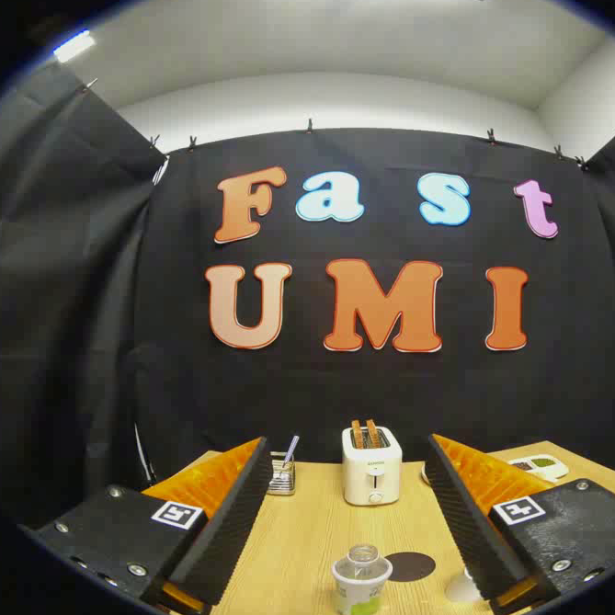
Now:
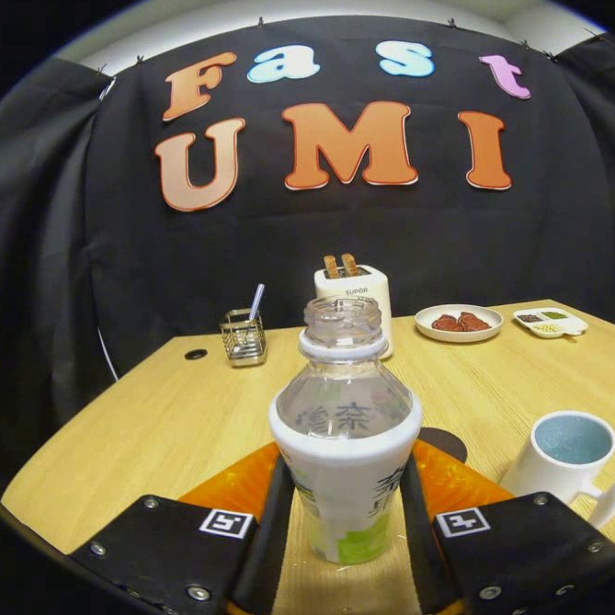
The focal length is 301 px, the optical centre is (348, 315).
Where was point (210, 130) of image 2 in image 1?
[258, 270]
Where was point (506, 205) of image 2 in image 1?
[517, 363]
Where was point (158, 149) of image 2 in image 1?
[208, 273]
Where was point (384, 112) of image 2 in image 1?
[419, 274]
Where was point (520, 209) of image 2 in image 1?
[530, 364]
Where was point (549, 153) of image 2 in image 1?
[566, 299]
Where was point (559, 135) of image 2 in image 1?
[578, 276]
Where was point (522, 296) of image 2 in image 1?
[522, 439]
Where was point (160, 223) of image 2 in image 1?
[205, 345]
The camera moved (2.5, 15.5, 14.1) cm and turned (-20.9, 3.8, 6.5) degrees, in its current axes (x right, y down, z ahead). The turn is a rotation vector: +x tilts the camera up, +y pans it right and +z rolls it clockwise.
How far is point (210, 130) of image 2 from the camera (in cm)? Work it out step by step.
Same point in image 1: (258, 270)
Lens distortion: too large to triangulate
Depth ≈ 60.1 cm
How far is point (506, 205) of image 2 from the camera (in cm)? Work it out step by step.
Same point in image 1: (517, 363)
Lens distortion: too large to triangulate
Depth ≈ 73.6 cm
